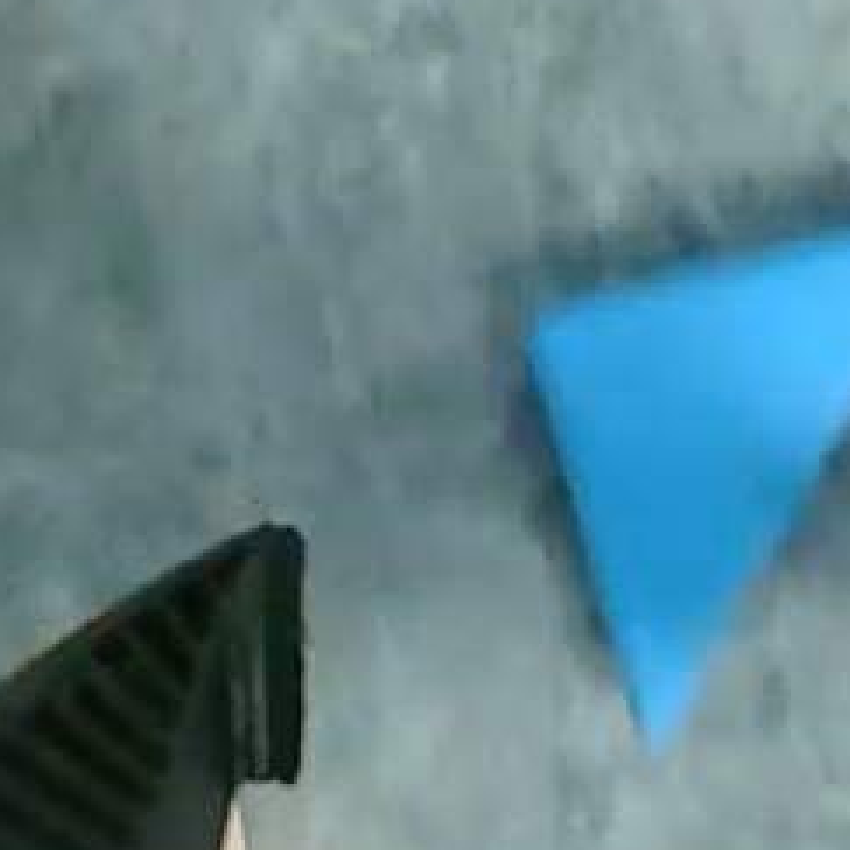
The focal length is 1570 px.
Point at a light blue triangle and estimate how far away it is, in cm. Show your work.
Position in the image: (725, 407)
Opposite edges: (531, 328), (810, 489)
Size in pixels = sqrt((810 - 531)**2 + (489 - 328)**2) = 322 px
Physical size ~ 2.5 cm
Distance from the camera = focal length * physical size / size in pixels = 1570 * 2.5 / 322 = 12.2 cm
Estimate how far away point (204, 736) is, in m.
0.104
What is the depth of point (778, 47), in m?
0.129
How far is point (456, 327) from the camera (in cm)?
13.5
